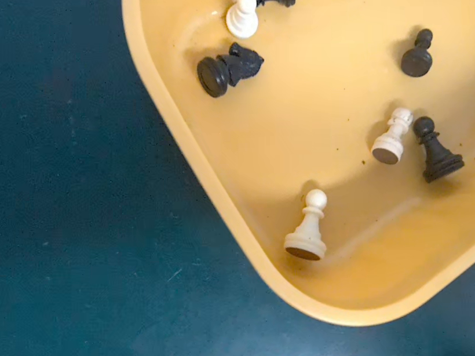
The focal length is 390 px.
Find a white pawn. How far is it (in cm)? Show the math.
Pixel: (303, 243)
Opposite edges: (304, 258), (306, 194)
Span in pixels = sqrt((306 - 304)**2 + (258 - 194)**2) = 64 px
Physical span ~ 3.1 cm
Depth = focal length * physical span / span in pixels = 390 * 3.1 / 64 = 18.9 cm
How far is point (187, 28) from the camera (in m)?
0.19
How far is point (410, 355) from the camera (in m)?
0.22
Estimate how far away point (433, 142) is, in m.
0.21
